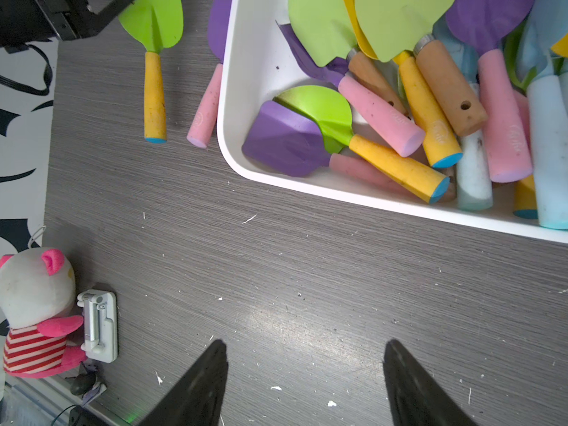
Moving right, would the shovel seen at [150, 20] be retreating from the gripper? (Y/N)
N
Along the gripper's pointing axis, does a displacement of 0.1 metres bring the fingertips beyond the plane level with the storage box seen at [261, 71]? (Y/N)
N
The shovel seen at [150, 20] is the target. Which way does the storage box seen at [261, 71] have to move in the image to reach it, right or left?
left
